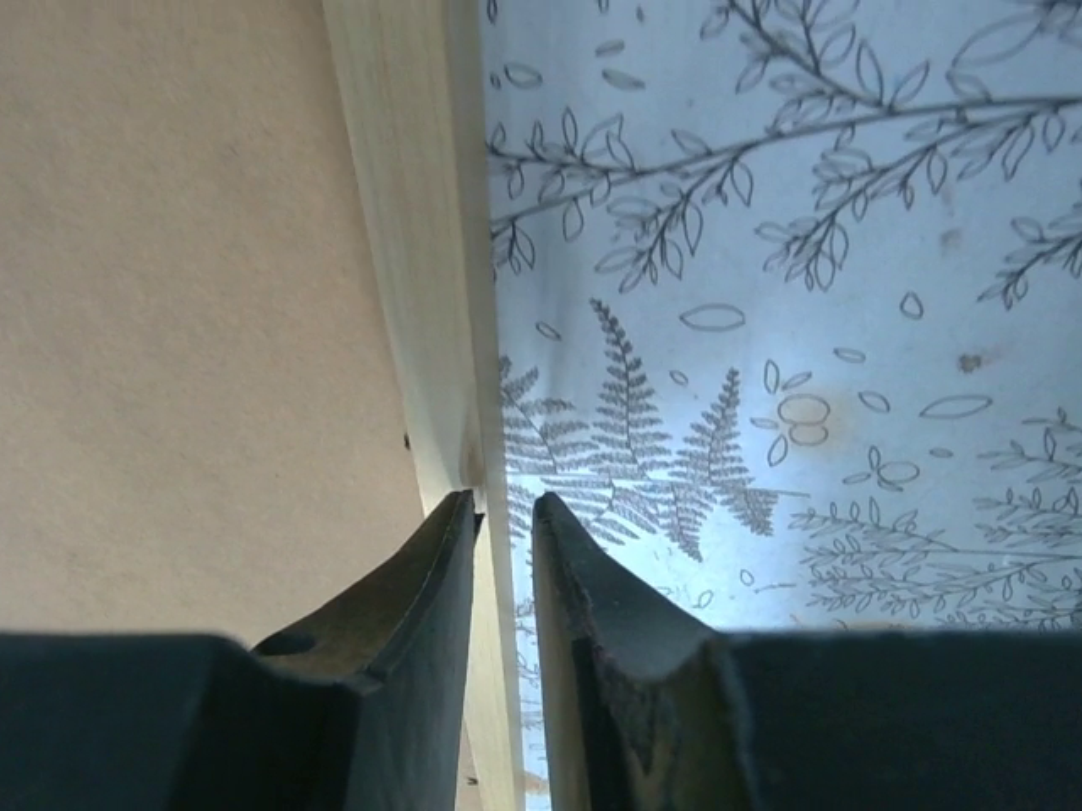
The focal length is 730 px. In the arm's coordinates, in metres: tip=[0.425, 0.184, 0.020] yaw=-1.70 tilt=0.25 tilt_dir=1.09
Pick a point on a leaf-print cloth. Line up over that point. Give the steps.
Leaf-print cloth: pixel (854, 212)
Spot straight below the gripper: (515, 460)
Offset right in the picture ≈ 0.050 m
Offset up in the picture ≈ 0.064 m
Picture right, in the arm's axes = (cos(yaw), sin(yaw)) = (cos(-1.70), sin(-1.70)) = (-0.129, -0.992)
Picture up, in the arm's axes = (-sin(yaw), cos(yaw)) = (0.992, -0.129)
Move = offset right * picture right + offset up * picture up = 0.050 * (-0.129, -0.992) + 0.064 * (0.992, -0.129) = (0.057, -0.058) m
Target = tip + move = (0.425, 0.184) + (0.057, -0.058) = (0.482, 0.126) m
Length of the move = sqrt(0.057^2 + (-0.058)^2) = 0.081 m
Lined up before moving (within 0.02 m)? 0.081 >= 0.02, so no
